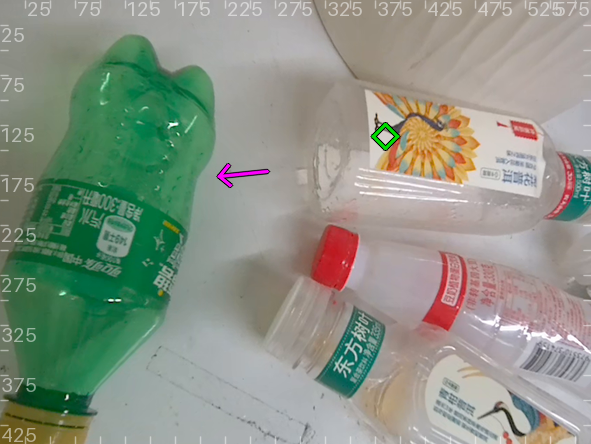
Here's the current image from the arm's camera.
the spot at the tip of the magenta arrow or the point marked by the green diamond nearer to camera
The point marked by the green diamond
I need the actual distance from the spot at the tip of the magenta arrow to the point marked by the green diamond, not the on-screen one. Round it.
9 centimeters
